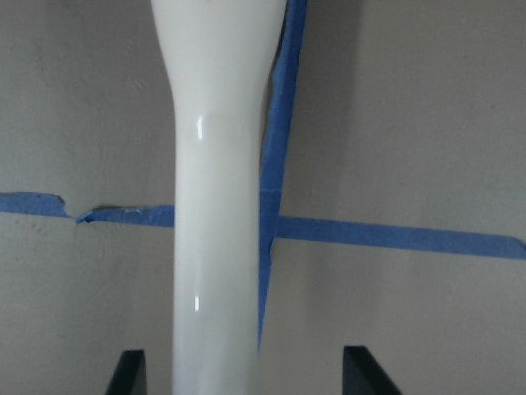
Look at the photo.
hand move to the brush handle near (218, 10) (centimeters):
left by 0.9, up by 11.0 and back by 3.4
